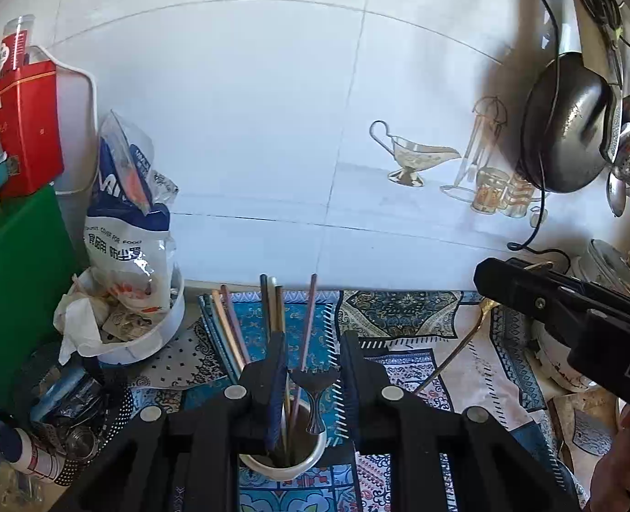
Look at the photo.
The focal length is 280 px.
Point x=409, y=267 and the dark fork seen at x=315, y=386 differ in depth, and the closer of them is the dark fork seen at x=315, y=386.
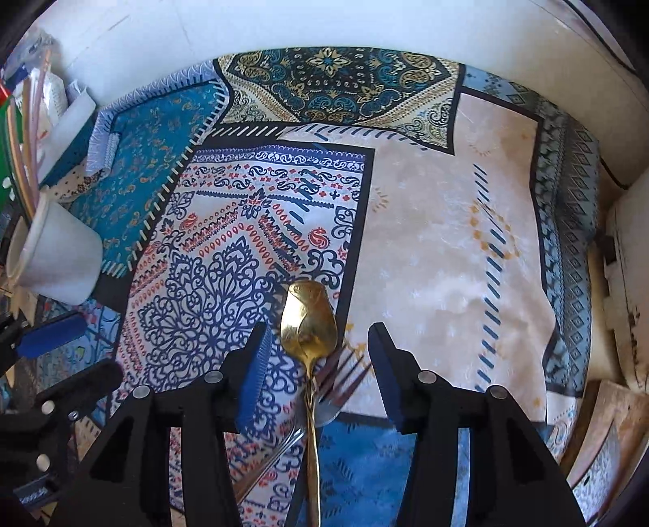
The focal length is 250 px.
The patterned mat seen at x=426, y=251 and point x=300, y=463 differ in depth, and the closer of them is point x=300, y=463.
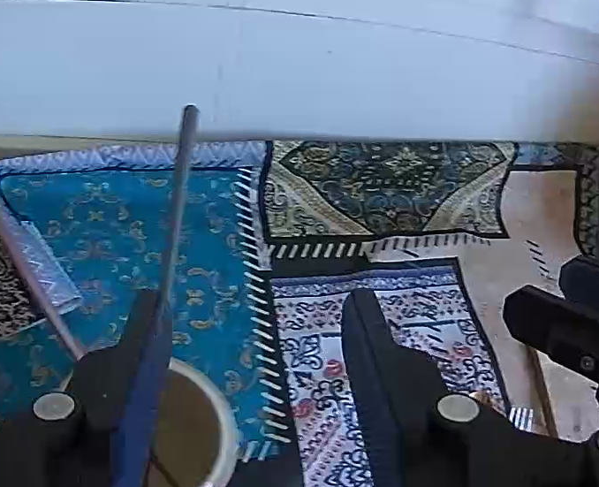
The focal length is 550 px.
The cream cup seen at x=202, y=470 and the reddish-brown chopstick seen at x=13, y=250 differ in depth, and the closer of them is the cream cup.
